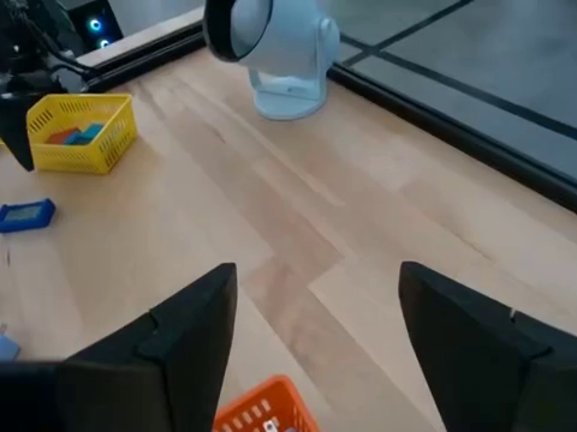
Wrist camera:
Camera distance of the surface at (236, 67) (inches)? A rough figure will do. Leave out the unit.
26
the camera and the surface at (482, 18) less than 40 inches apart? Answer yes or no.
no
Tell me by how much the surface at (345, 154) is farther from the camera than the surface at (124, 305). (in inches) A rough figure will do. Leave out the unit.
4
